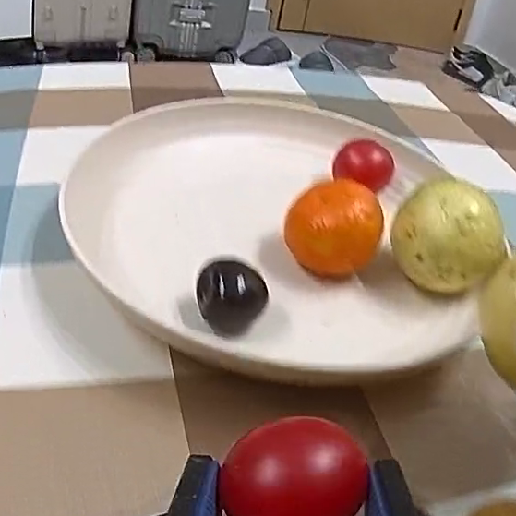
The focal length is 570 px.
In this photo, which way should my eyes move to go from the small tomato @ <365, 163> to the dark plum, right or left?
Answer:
Left.
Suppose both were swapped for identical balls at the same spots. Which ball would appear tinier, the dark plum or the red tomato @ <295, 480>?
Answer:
The dark plum.
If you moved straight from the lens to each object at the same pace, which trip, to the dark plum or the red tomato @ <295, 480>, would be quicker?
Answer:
The red tomato.
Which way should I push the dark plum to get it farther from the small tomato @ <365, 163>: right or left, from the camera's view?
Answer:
Left.
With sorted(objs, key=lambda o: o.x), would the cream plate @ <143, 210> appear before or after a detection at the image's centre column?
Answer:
Before.
